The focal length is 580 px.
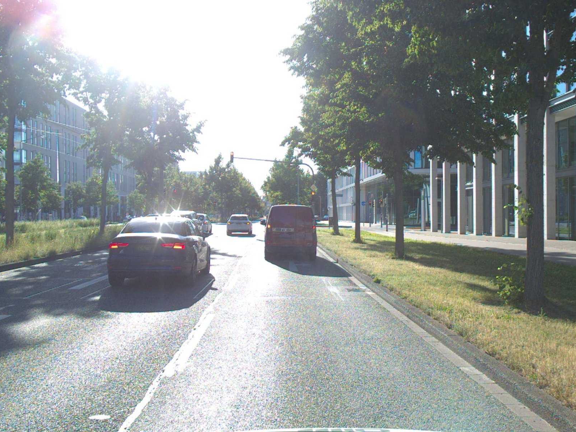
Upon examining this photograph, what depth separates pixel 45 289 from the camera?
36.8 feet

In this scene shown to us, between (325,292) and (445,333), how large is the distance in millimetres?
4048

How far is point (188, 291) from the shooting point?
10964 mm

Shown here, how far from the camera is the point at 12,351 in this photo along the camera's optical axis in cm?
628

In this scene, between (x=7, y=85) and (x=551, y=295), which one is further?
(x=7, y=85)

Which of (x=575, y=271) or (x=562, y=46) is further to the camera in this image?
(x=575, y=271)

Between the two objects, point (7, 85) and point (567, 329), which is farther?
point (7, 85)

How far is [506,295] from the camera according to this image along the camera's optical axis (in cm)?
1004

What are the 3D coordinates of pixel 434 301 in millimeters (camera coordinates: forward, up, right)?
(8784, -1248, 2230)

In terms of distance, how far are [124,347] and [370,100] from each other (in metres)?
14.0

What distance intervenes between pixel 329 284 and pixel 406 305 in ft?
12.2

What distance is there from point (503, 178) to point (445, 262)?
92.5 ft

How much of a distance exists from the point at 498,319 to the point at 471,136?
13918 millimetres

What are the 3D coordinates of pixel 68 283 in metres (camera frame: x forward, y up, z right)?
(12.29, -1.33, -4.56)

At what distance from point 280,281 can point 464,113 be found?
7.75 metres

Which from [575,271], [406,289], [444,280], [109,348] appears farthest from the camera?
[575,271]

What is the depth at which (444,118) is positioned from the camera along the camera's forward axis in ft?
55.2

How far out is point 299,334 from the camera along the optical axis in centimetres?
711

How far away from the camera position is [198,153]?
39.0 m

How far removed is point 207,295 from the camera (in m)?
10.5

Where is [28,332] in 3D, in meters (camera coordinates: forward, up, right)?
(7.30, -1.37, -3.19)

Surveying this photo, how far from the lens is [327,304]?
30.9ft

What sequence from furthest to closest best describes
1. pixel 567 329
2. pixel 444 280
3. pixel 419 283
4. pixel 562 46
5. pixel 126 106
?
1. pixel 126 106
2. pixel 444 280
3. pixel 419 283
4. pixel 562 46
5. pixel 567 329
